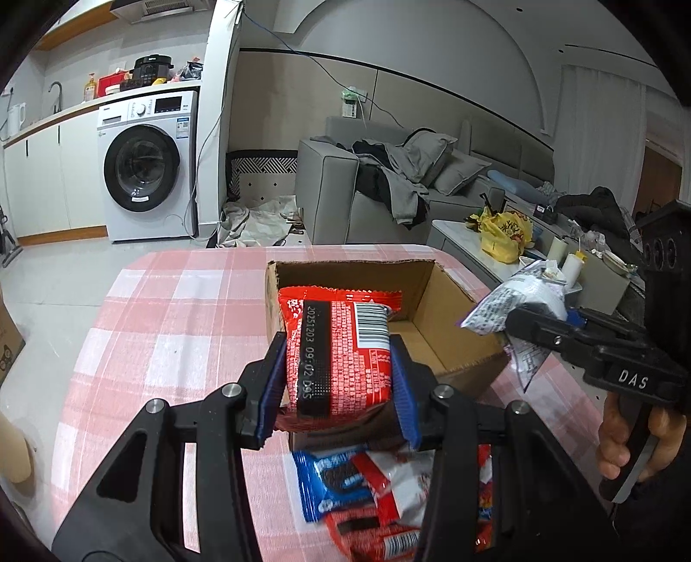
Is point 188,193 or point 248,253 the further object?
point 188,193

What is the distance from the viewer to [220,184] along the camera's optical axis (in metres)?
1.82

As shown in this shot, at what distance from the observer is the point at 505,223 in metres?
1.25

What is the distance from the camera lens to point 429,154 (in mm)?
2199

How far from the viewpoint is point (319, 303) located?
14.2cm

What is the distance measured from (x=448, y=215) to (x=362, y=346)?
226.5 centimetres

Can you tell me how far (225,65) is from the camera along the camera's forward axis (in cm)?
130.5

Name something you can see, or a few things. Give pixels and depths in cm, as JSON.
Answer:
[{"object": "open cardboard box", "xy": [454, 302], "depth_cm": 36.3}, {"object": "blue packet", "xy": [332, 480], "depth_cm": 20.3}, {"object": "grey sofa", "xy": [371, 218], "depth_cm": 170.5}, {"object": "washing machine", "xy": [143, 169], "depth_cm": 146.3}, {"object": "red snack packet", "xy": [340, 350], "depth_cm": 12.1}, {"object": "pink checked cloth", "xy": [172, 328], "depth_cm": 38.0}]

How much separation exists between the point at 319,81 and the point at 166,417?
8.533 ft

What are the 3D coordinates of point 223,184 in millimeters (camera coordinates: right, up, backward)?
(-1027, 770, -2081)

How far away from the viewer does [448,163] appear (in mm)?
2364

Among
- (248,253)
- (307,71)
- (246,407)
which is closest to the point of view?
(246,407)

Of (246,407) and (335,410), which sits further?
(335,410)

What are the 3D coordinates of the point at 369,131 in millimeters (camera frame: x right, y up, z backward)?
(264, 1333, -2257)

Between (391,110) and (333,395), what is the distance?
9.144ft

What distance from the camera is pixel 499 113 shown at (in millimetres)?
2666

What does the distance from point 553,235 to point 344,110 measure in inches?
79.65

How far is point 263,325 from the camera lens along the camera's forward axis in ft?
1.41
